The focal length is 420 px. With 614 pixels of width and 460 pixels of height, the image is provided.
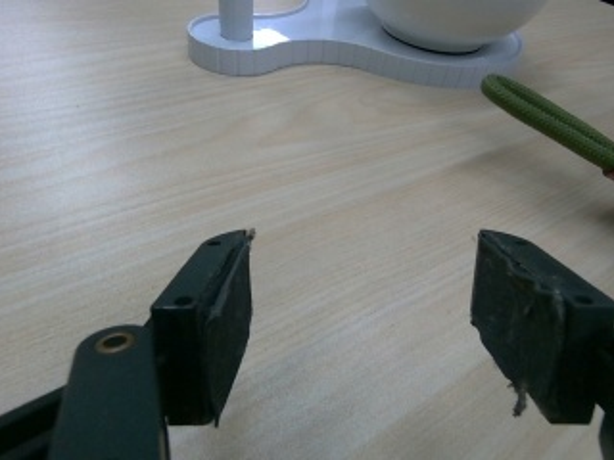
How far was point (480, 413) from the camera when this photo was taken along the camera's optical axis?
0.120 metres

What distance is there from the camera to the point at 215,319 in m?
0.073

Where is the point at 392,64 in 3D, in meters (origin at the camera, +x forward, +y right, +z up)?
(0.262, 0.055, 0.106)

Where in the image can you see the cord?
(553, 115)

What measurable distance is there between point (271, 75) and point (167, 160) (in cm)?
10.0

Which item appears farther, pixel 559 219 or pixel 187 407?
pixel 559 219

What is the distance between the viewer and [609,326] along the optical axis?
0.207 feet

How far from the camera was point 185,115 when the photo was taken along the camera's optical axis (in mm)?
212

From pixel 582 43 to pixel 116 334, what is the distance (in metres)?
0.455

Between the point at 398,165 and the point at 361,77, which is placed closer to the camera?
the point at 398,165

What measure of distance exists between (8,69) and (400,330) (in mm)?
237

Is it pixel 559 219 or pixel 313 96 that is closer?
pixel 559 219

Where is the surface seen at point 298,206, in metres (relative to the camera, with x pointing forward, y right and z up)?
(0.174, -0.003, 0.010)

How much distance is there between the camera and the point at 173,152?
0.625ft

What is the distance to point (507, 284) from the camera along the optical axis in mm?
82

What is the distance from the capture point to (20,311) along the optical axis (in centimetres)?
12.8

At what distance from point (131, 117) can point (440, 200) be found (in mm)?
152

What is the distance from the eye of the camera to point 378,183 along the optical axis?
0.191m
